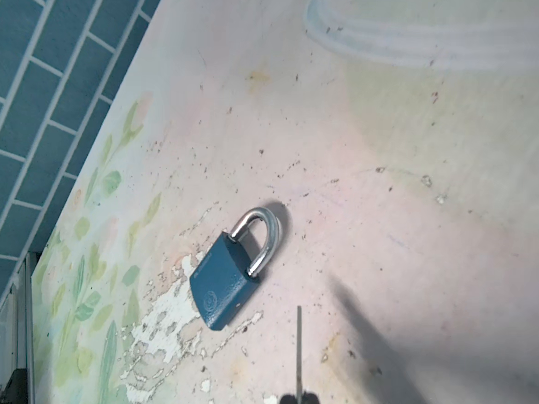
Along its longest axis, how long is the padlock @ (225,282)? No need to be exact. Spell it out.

six centimetres

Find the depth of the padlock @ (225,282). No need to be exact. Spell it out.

sixteen centimetres

